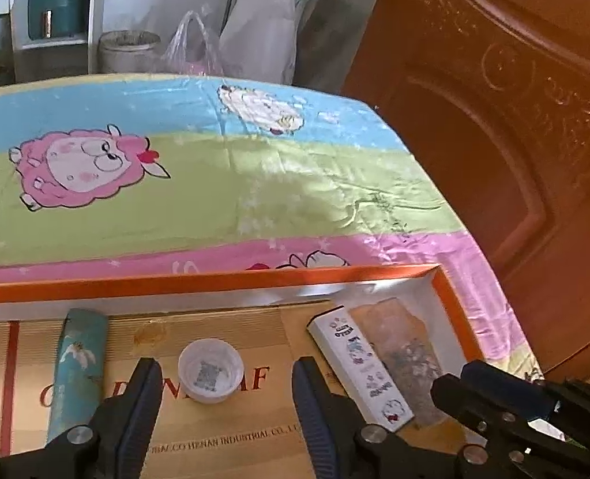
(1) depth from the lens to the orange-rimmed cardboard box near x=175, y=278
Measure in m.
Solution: That's 0.157 metres.
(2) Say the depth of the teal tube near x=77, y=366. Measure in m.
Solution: Estimated at 0.126 metres.
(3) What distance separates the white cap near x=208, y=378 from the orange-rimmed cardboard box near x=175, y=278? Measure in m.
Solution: Around 0.050 metres, point to point.
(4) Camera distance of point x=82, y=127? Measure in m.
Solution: 0.262 metres, roughly.
